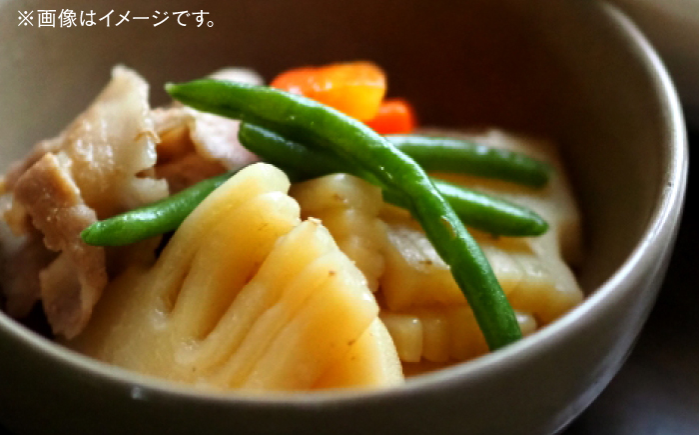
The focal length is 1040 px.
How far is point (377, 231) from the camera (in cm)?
19.0
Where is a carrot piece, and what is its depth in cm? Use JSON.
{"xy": [339, 86], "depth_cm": 22.5}
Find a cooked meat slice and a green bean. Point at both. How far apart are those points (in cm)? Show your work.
Cooked meat slice: at (64, 237), depth ~ 18.6 cm
Green bean: at (384, 172), depth ~ 18.8 cm
Offset across the image ~ 5.8 cm
Depth offset = 18.8 - 18.6 = 0.2 cm
Total distance = sqrt(offset across the image**2 + depth offset**2) = sqrt(5.8**2 + 0.2**2) = 5.8 cm
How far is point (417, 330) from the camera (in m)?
0.182
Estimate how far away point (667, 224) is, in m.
0.176
